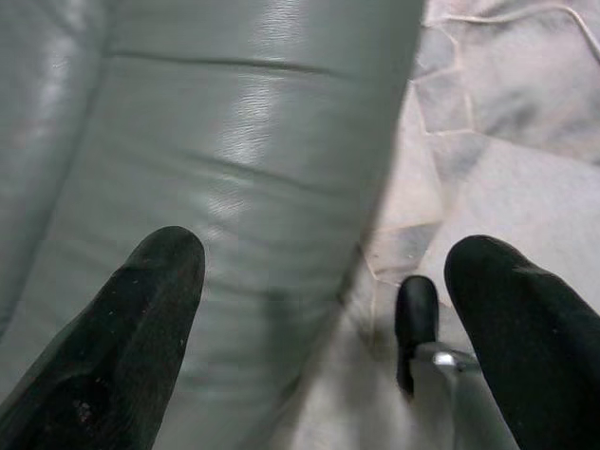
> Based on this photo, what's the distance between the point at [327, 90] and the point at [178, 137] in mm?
Estimated: 107 millimeters.
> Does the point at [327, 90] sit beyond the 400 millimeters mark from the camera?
no
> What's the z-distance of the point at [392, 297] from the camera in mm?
673 millimeters.
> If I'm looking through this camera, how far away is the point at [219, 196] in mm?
Depth: 242 millimeters.
